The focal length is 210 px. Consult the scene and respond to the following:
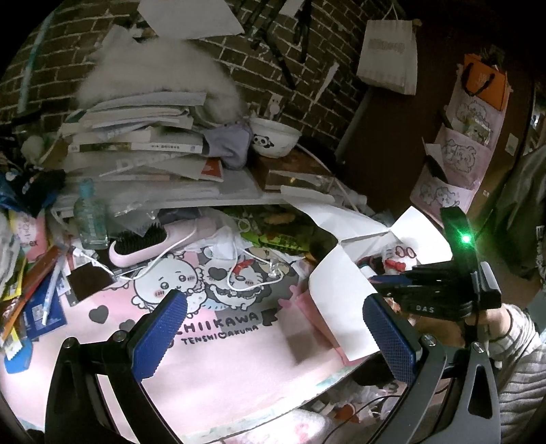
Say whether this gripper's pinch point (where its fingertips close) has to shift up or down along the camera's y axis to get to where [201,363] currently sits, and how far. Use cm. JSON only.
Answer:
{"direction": "down", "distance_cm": 11.8}

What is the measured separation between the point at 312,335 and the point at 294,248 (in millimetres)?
175

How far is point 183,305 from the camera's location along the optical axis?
4.07 inches

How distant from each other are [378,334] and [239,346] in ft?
0.668

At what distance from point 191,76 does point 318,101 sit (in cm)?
50.4

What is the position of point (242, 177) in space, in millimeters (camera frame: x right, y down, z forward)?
(-58, -107, 395)

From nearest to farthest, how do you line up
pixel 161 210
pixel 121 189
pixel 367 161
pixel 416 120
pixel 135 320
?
pixel 135 320 < pixel 121 189 < pixel 161 210 < pixel 416 120 < pixel 367 161

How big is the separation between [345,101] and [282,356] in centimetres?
86.9

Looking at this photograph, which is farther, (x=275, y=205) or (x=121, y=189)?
(x=275, y=205)

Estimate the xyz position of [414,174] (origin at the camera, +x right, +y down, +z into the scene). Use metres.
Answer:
(0.448, -0.185, 0.536)

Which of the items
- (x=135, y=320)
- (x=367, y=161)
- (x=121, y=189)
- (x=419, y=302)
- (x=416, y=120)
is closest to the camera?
(x=419, y=302)

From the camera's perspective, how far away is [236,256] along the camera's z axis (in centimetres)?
36.1

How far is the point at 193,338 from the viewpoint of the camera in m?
0.222

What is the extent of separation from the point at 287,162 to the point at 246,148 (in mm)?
90

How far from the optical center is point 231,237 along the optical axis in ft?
1.230

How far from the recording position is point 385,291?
0.756 feet

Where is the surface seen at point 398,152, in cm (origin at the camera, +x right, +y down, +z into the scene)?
(42.4, -27.1, 57.8)

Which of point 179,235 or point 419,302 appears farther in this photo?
point 179,235

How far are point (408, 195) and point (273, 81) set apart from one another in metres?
0.564

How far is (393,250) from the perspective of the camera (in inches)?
10.66

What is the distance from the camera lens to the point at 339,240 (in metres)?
0.257

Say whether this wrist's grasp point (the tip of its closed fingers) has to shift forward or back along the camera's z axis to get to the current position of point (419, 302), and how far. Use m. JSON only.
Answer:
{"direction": "forward", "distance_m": 0.036}

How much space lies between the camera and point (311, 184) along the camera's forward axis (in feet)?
1.391

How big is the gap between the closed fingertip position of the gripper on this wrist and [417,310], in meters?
0.160

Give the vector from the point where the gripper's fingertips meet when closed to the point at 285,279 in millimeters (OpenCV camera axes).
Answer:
(24, 49, 242)

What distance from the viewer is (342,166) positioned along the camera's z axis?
797 mm

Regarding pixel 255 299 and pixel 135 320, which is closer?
pixel 135 320
